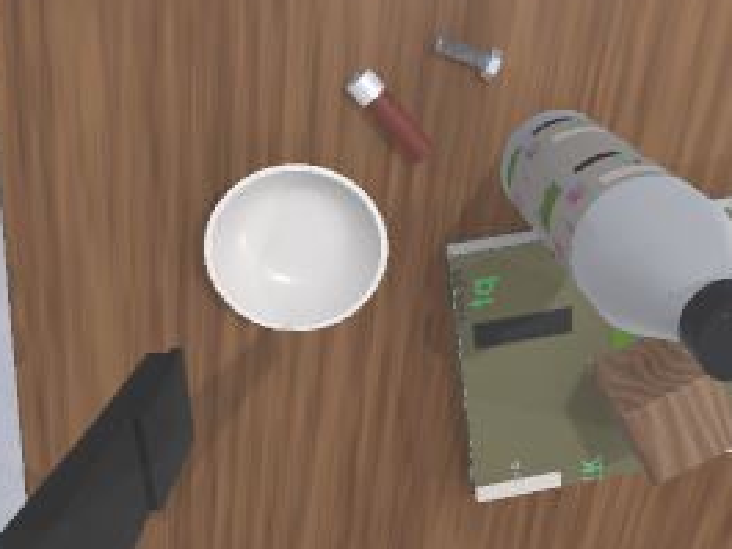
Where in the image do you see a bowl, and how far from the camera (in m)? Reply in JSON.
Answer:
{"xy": [296, 246], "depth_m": 0.401}

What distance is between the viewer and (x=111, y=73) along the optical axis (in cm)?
36.3

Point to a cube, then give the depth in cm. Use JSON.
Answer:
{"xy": [667, 406], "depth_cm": 38.1}

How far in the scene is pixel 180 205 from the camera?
39.1cm

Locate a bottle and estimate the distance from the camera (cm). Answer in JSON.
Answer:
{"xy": [642, 244], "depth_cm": 25.9}

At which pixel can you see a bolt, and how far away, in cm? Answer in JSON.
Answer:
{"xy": [470, 56], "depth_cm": 36.3}

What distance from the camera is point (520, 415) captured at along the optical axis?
43.9 centimetres

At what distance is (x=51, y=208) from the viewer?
1.268 feet

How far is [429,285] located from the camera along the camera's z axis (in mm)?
421

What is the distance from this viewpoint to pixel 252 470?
0.461 meters

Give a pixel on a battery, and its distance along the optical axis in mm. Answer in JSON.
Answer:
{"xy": [390, 114], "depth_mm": 366}

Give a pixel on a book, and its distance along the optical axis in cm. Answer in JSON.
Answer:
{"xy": [559, 337], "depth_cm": 42.0}
